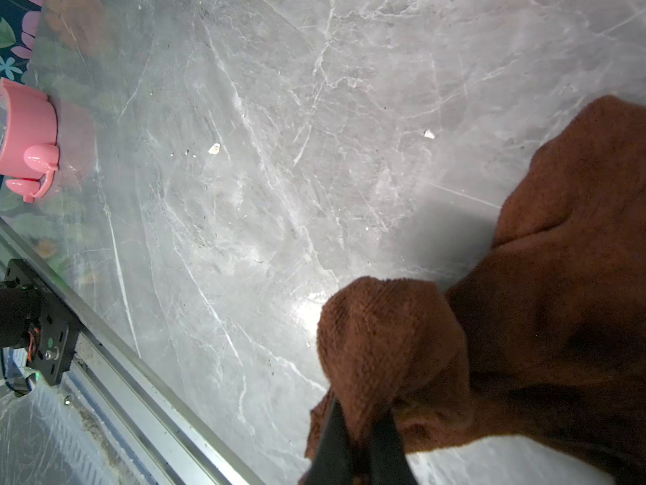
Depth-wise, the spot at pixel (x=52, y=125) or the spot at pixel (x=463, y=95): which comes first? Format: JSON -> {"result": "spot at pixel (x=463, y=95)"}
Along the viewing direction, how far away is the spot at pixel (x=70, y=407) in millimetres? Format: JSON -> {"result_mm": 324}
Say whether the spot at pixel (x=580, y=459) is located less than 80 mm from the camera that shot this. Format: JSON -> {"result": false}
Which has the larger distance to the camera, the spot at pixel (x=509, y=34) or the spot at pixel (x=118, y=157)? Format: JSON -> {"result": "spot at pixel (x=118, y=157)"}
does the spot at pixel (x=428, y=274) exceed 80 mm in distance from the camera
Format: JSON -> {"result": true}
